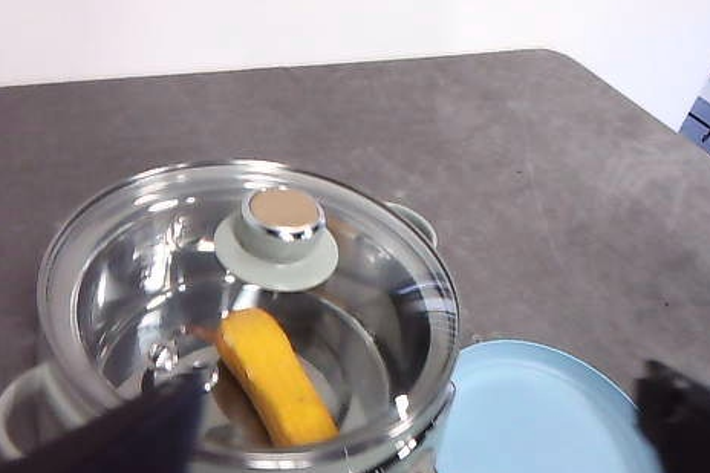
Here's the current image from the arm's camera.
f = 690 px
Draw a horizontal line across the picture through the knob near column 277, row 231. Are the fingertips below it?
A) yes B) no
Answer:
A
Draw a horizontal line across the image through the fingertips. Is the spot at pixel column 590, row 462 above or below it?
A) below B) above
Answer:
A
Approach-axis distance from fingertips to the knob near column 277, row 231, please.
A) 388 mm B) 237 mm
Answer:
B
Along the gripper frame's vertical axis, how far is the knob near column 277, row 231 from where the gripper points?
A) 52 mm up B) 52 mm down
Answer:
B
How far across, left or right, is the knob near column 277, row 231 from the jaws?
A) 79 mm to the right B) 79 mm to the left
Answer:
B
